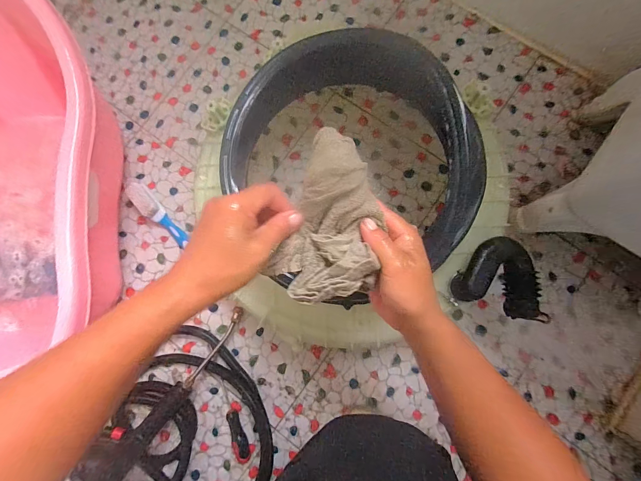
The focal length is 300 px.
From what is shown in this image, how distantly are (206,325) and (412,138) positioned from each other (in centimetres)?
53.7

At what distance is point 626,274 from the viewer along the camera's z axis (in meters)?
0.51

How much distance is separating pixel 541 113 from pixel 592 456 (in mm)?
603

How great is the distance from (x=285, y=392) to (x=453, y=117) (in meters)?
0.52

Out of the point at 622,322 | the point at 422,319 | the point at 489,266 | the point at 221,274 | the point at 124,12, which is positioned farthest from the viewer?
the point at 124,12

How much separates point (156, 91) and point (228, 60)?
0.16 metres

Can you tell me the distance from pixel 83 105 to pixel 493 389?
60.8cm

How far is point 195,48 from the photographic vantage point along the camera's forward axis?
24.04 inches

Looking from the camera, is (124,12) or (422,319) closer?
(422,319)

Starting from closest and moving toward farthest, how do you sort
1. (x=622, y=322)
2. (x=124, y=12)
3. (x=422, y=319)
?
1. (x=422, y=319)
2. (x=622, y=322)
3. (x=124, y=12)

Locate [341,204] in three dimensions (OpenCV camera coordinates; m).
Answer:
(0.018, -0.031, 0.255)

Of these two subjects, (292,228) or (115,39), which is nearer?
(292,228)

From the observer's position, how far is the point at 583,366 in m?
0.52

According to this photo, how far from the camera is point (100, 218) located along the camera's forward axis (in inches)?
19.91

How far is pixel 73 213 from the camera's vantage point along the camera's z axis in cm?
41.5

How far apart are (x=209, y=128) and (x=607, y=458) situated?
0.86 m

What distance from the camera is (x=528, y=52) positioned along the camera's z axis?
0.55 m

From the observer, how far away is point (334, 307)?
0.46 meters

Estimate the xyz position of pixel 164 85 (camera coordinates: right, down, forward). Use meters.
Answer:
(-0.322, -0.319, 0.613)

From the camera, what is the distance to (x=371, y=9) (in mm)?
589

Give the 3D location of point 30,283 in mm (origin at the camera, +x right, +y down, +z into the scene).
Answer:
(-537, 80, 551)

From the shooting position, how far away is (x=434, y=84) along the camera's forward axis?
0.35m

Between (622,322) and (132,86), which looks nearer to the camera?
(622,322)
